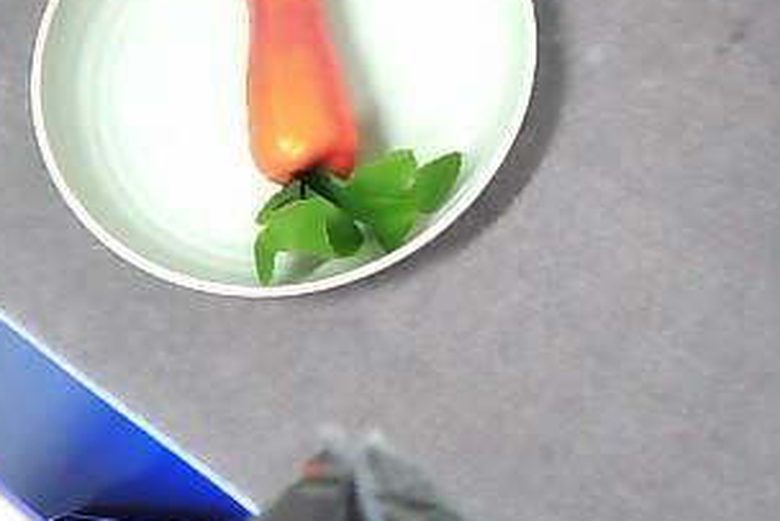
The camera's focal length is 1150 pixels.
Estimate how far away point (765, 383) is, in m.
0.41
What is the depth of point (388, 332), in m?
0.43
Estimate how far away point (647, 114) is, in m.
0.45
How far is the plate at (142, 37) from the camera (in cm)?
45.8
